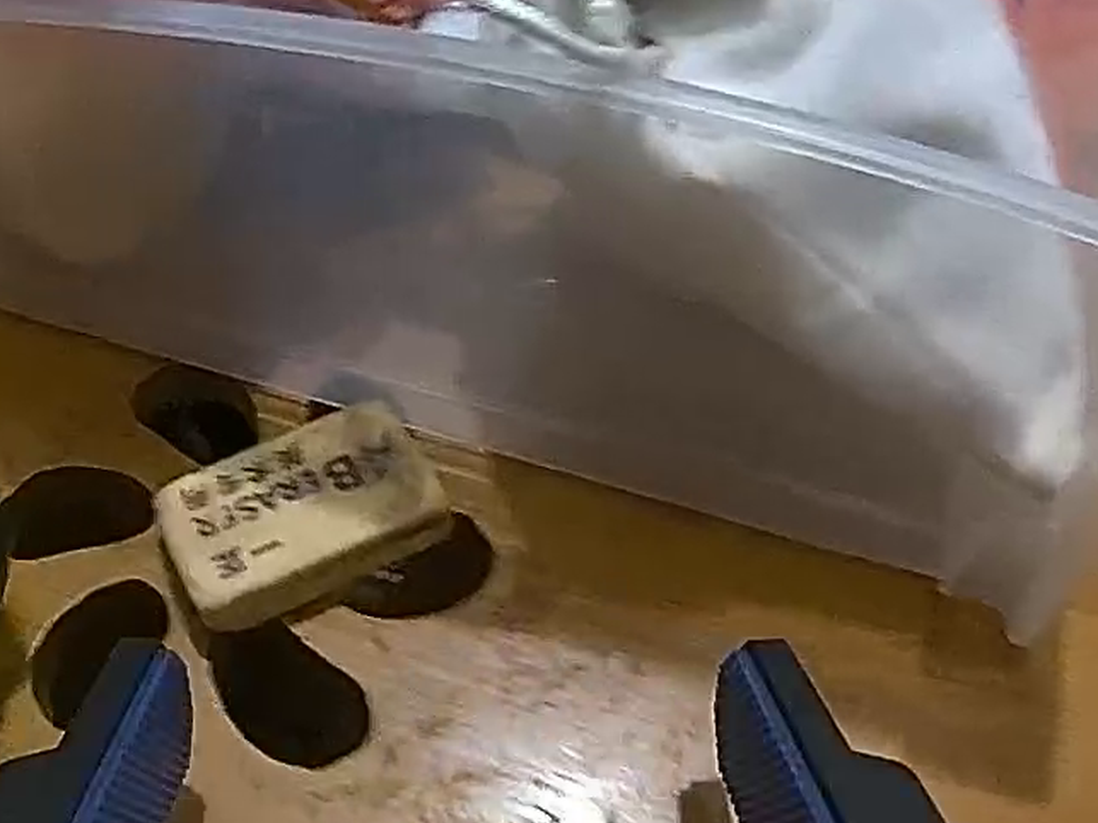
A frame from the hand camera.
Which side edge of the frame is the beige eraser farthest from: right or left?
right
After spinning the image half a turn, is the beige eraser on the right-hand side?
yes
